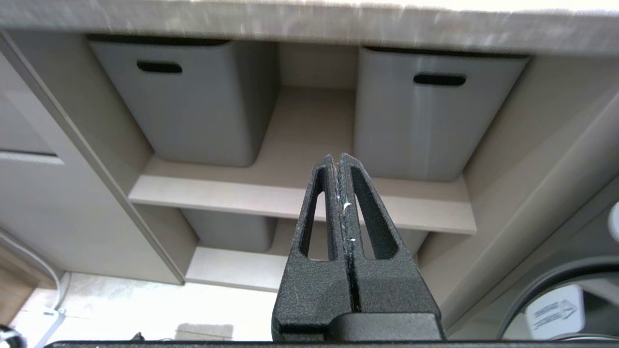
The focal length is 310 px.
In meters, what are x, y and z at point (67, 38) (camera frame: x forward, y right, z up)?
(0.479, -0.373, 0.210)

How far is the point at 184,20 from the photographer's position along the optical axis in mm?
305

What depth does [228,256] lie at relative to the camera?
1006 millimetres

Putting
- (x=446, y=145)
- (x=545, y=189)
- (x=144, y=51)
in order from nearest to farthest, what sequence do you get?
(x=545, y=189)
(x=144, y=51)
(x=446, y=145)

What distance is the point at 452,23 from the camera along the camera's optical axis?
27.5 centimetres

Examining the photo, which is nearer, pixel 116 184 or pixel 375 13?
pixel 375 13

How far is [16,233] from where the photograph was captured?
0.845 m

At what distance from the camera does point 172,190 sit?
670 mm

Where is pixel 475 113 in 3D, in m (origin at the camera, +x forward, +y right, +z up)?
(0.511, 0.277, 0.101)

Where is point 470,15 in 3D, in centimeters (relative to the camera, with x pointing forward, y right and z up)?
(26.8, 14.2, 13.8)

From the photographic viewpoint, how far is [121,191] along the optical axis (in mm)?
633

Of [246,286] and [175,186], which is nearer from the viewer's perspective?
[175,186]

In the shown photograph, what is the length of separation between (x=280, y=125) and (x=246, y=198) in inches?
9.32

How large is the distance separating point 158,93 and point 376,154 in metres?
0.422

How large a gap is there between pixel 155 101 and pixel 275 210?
30.6 cm

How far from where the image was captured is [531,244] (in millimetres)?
507

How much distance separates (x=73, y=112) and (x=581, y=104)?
71.9cm

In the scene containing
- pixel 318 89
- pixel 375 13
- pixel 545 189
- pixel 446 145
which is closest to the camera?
pixel 375 13

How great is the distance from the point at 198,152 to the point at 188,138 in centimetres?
4.2

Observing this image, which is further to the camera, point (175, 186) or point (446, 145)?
point (175, 186)

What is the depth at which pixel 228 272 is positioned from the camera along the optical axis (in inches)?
38.22

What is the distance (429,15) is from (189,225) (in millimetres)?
872

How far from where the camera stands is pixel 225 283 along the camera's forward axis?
0.958 m
